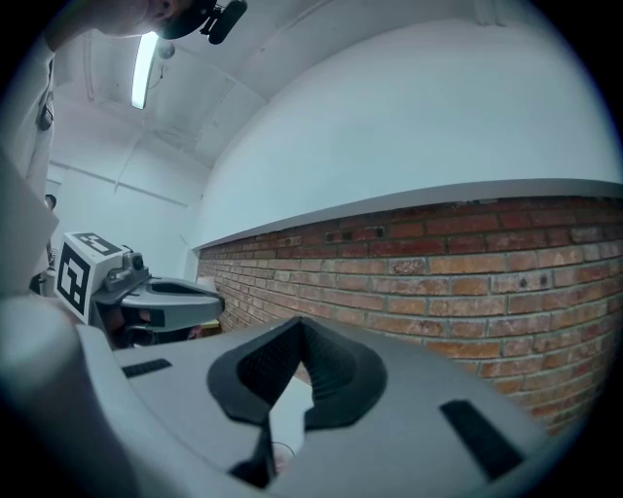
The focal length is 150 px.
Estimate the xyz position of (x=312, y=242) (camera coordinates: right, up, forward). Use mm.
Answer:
(19, 24, 626)

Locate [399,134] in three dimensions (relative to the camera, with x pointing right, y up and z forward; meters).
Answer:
(0.265, 0.331, 0.325)

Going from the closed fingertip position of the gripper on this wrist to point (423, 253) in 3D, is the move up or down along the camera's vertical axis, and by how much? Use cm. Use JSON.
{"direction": "up", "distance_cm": 3.8}

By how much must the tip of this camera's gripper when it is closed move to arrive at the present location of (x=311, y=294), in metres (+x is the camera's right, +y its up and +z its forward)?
(0.021, -0.132, 0.470)

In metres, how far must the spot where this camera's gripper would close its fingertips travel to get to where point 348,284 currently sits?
0.417

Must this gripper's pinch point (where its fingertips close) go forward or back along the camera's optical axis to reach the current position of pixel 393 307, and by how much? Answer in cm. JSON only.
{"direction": "forward", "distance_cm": 27.8}

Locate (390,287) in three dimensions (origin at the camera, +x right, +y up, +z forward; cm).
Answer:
(24.9, -11.9, 40.4)

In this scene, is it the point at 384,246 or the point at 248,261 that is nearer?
the point at 384,246

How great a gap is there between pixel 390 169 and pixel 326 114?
0.487m

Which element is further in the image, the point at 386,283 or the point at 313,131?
the point at 313,131

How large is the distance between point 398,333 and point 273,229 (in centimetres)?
65.3

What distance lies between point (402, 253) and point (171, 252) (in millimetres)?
2530

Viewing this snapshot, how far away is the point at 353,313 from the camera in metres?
0.456

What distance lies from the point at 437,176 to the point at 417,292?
0.307 m

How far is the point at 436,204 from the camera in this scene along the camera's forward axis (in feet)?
1.156

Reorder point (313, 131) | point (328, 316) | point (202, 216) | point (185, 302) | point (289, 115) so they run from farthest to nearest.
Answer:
point (202, 216), point (289, 115), point (313, 131), point (328, 316), point (185, 302)

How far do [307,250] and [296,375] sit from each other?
22.08 inches

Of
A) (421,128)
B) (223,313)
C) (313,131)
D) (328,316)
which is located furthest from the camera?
(223,313)

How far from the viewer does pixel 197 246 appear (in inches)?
58.61

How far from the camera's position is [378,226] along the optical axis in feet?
1.521

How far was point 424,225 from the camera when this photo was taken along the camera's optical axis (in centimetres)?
37.0

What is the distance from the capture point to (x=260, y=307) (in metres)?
0.759

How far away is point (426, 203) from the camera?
0.335 m

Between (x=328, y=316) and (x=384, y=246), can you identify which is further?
(x=328, y=316)

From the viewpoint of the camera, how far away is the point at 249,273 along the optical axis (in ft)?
2.917

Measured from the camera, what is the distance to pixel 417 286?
35.7 centimetres

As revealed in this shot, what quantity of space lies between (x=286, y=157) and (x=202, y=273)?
1729 millimetres
